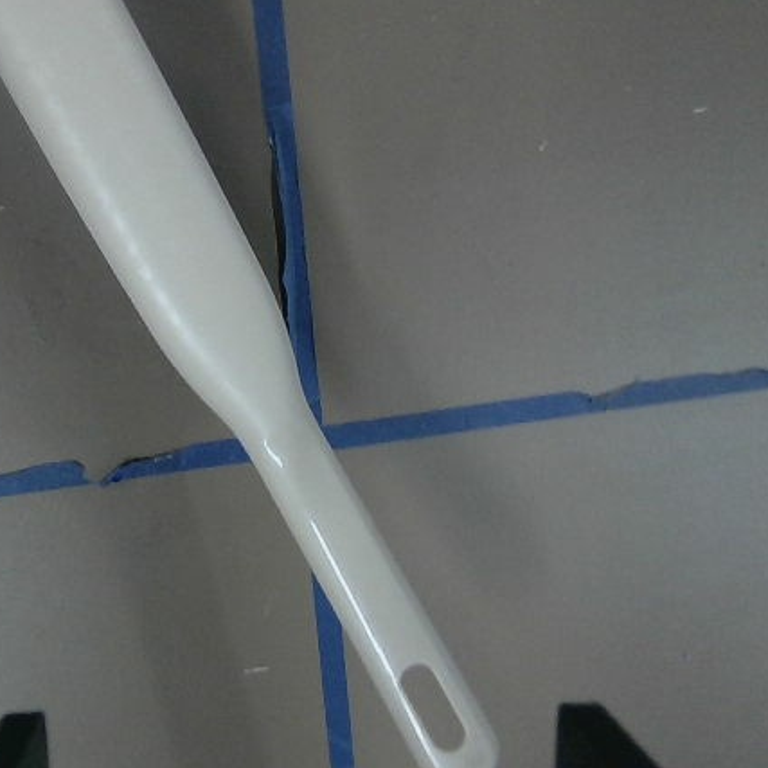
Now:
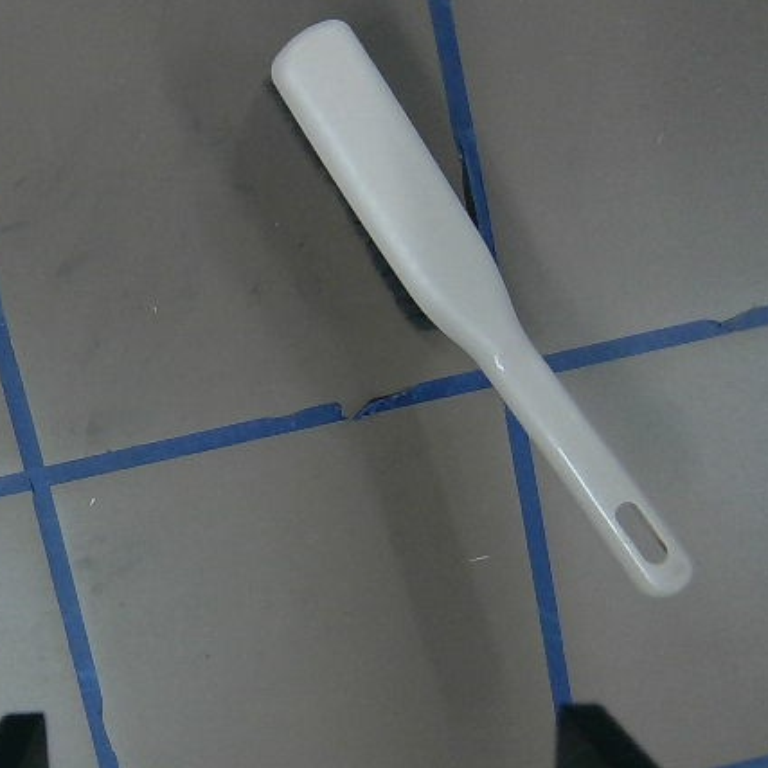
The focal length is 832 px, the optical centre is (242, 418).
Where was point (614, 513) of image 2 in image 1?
[399, 678]
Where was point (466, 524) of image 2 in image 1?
[243, 627]
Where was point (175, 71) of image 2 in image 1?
out of view
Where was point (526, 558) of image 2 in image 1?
[317, 673]
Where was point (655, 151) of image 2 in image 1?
[534, 163]
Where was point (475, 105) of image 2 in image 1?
[296, 69]
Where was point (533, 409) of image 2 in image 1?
[308, 523]
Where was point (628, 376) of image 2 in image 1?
[468, 456]
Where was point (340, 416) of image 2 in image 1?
[82, 479]
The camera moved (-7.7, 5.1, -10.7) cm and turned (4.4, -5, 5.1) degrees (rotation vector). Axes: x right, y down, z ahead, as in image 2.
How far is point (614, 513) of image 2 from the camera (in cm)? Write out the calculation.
Match in image 1: (399, 678)
Lens distortion: small
Corrected for the turn = (399, 678) rotated by (-4.4, 5, -5.1) degrees = (508, 737)
Disparity in y = 737 − 513 = 224 px
Pixels from centre = 737 − 418 = 319 px
Depth = (focal length × move down − pixels from centre × move ahead) ÷ disparity = (832 × 5.1 − 319 × (-10.7)) ÷ 224 = (4243.2 − (-3413.3)) ÷ 224 = 7656.5 ÷ 224 = 34.2 cm
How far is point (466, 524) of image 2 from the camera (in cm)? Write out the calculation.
Match in image 1: (243, 627)
Lens distortion: small
Corrected for the turn = (243, 627) rotated by (-4.4, 5, -5.1) degrees = (339, 693)
Disparity in y = 693 − 524 = 169 px
Pixels from centre = 693 − 418 = 275 px
Depth = (focal length × move down − pixels from centre × move ahead) ÷ disparity = (832 × 5.1 − 275 × (-10.7)) ÷ 169 = (4243.2 − (-2942.5)) ÷ 169 = 7185.7 ÷ 169 = 42.5 cm
